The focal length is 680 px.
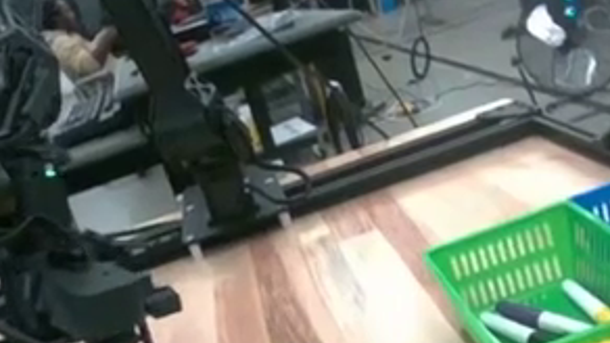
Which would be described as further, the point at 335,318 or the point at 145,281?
the point at 335,318

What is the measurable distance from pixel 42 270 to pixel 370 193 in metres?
0.425

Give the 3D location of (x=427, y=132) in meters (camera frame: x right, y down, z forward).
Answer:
(0.155, -0.047, 0.876)

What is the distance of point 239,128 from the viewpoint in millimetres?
771

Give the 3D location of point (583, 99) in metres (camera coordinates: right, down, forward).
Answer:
(1.346, -0.341, 3.333)

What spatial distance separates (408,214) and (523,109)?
0.801 ft

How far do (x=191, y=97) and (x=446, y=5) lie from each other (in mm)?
4296

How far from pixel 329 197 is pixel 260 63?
1.647ft

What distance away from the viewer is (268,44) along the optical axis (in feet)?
3.995

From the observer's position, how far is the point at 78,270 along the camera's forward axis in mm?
436

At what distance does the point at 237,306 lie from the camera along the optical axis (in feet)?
2.008

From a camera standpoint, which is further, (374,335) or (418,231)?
(418,231)

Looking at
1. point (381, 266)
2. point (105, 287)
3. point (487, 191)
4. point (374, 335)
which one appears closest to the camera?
point (105, 287)

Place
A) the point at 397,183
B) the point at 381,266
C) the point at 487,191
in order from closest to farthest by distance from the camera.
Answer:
the point at 381,266
the point at 487,191
the point at 397,183

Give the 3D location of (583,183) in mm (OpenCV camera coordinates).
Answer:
(262, 12, 641)

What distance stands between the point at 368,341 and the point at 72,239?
8.79 inches

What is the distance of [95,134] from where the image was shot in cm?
125.8

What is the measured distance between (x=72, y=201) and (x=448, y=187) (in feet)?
2.357

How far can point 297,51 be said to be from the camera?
121.9 cm

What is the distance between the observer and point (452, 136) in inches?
32.92

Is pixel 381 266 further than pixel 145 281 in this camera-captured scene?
Yes

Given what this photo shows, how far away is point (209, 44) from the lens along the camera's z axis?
1371mm

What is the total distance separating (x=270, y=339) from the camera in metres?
0.538
